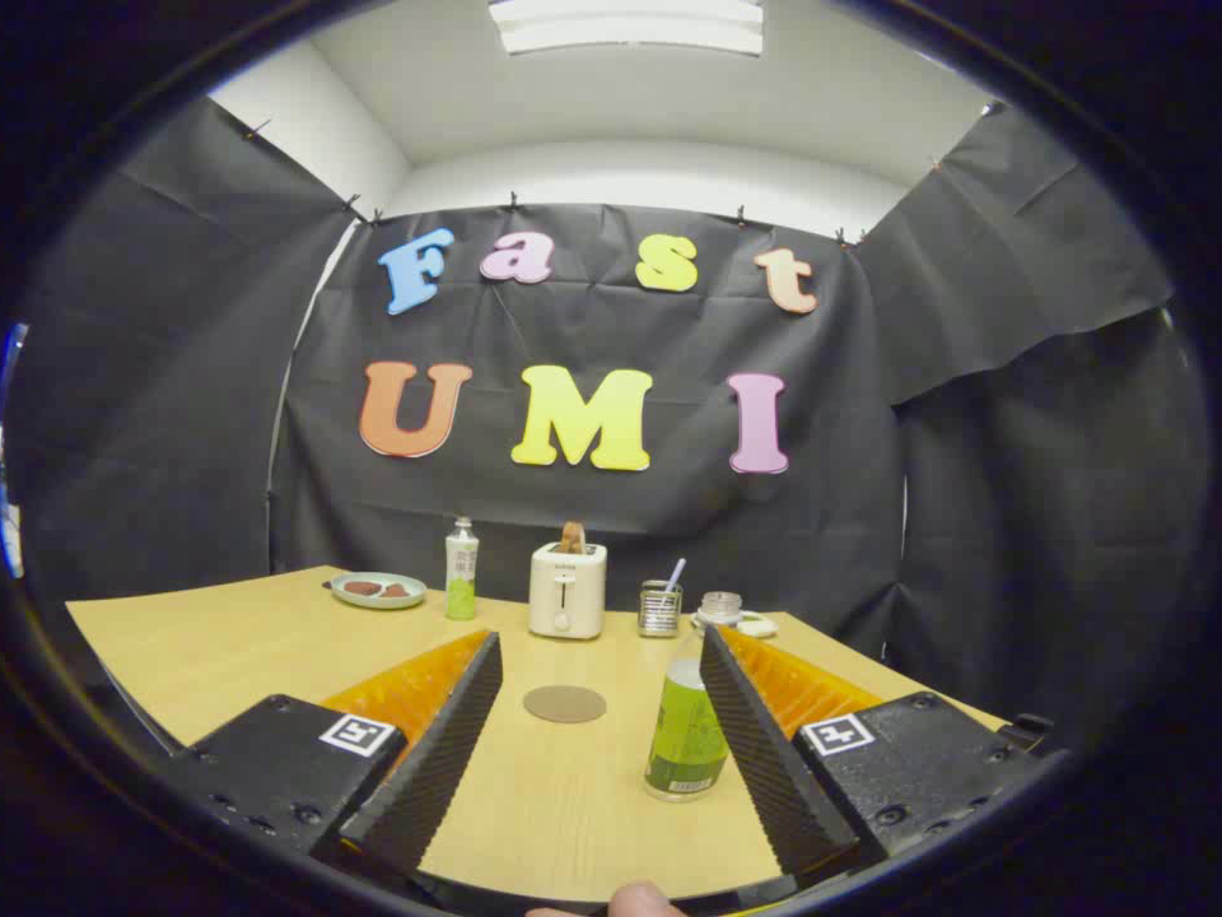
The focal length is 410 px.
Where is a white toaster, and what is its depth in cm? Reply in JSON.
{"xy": [568, 592], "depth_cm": 61.0}
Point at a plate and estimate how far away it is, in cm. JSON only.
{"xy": [376, 589], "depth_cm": 68.3}
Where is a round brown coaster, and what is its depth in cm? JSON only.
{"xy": [564, 704], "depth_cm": 37.8}
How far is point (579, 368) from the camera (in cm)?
102.4
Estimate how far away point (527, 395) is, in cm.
100.4
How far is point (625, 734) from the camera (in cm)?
32.4
